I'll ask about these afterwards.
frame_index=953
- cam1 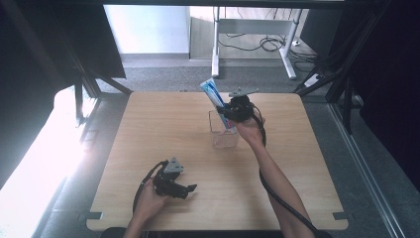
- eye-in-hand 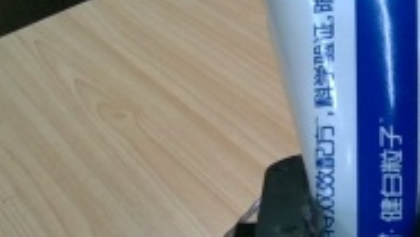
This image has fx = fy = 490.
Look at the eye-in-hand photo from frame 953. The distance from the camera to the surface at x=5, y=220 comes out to 31 cm.
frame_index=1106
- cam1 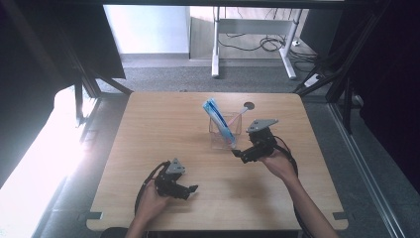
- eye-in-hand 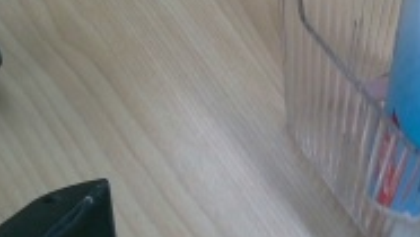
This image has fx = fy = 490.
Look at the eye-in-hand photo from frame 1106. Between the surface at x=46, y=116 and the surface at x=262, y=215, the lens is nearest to the surface at x=262, y=215.
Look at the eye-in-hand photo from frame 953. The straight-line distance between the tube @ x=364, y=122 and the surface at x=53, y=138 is 31 cm.
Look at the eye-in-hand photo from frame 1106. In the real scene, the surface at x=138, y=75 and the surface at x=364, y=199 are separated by 15 cm, point to point.
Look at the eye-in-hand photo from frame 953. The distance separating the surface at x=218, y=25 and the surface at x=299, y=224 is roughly 38 cm.
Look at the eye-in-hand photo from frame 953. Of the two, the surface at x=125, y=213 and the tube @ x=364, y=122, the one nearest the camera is the tube @ x=364, y=122.
